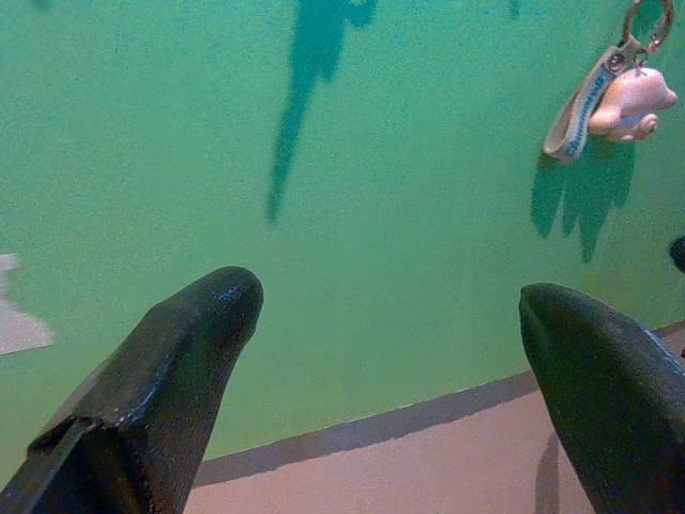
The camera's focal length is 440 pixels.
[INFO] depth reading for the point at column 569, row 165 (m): 0.25
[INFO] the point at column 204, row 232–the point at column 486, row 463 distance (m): 0.33
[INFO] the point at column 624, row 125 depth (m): 0.23
